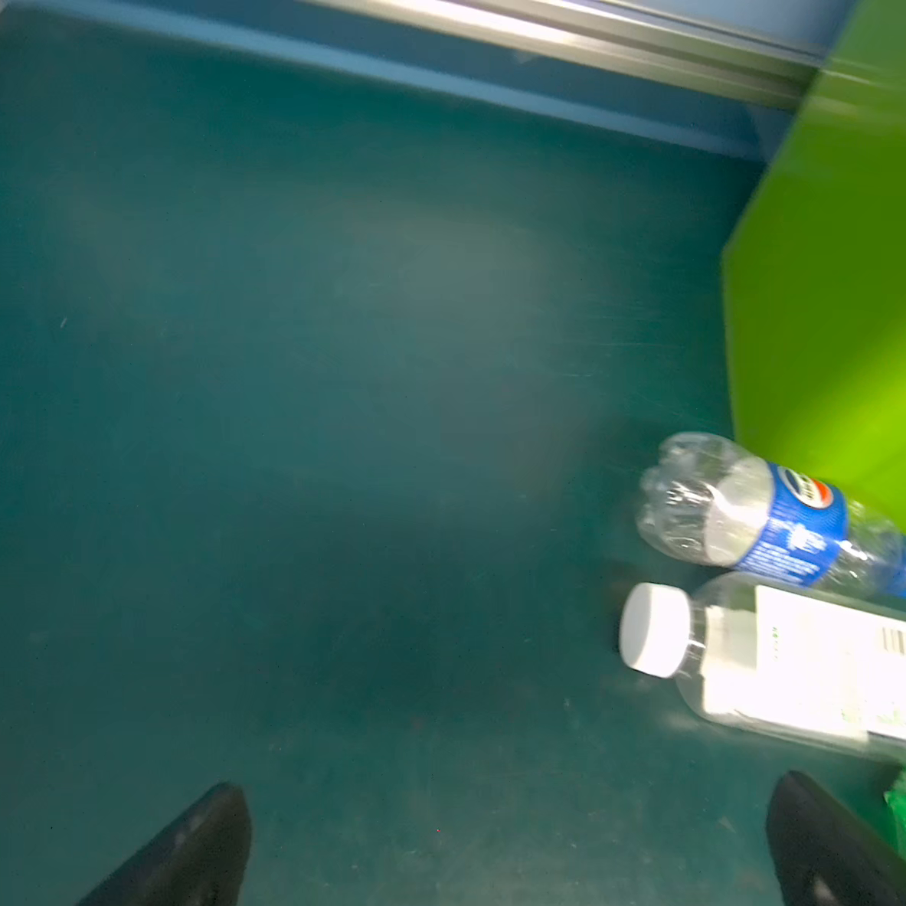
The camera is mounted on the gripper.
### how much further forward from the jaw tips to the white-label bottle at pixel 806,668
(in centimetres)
11.2

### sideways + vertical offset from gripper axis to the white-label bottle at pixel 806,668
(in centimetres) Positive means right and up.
13.9, -8.1

